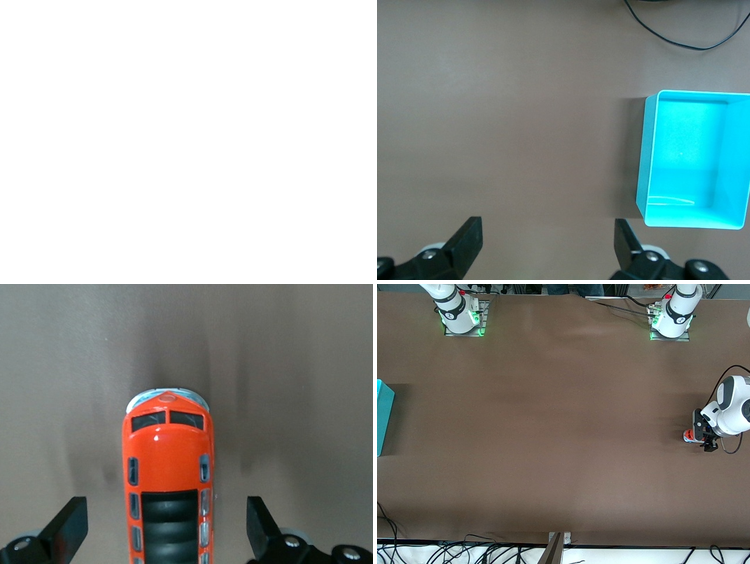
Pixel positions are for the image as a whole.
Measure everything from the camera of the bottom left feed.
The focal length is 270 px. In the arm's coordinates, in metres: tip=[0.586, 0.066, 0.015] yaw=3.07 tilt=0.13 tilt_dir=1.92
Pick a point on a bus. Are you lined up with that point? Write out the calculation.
Bus: pixel (169, 480)
Where the gripper would land: (167, 501)
Offset right in the image ≈ 0.003 m
Offset up in the image ≈ 0.031 m
Image right, in the arm's axes = (cos(yaw), sin(yaw)) = (cos(3.07), sin(3.07)) = (-0.997, 0.072)
Image up, in the arm's axes = (-sin(yaw), cos(yaw)) = (-0.072, -0.997)
Move = offset right · image right + offset up · image up = 0.003 · (-0.997, 0.072) + 0.031 · (-0.072, -0.997) = (-0.005, -0.031) m
New position = tip + move = (0.586, 0.066) + (-0.005, -0.031) = (0.581, 0.035) m
Length of the move = √((-0.005)² + (-0.031)²) = 0.031 m
Lined up (within 0.02 m)? 0.031 ≥ 0.02, so no
